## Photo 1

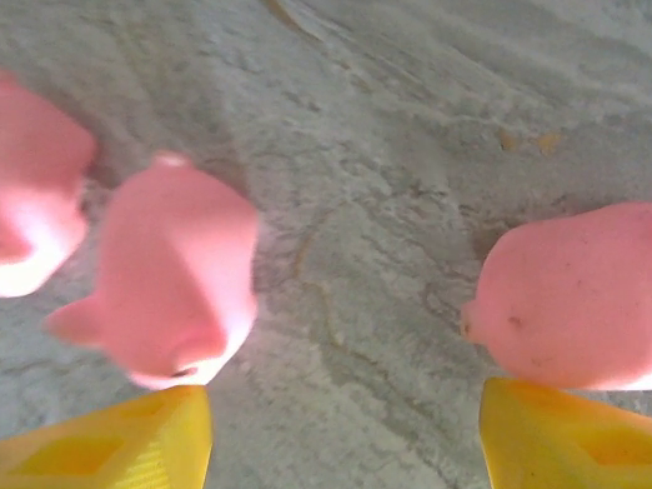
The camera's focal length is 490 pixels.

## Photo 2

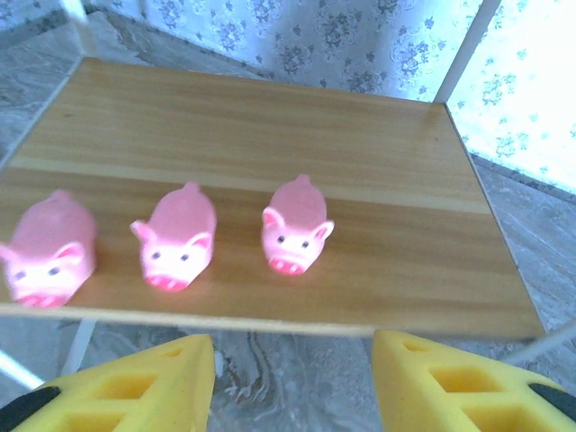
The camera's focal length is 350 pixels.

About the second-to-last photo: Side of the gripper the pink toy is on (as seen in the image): right
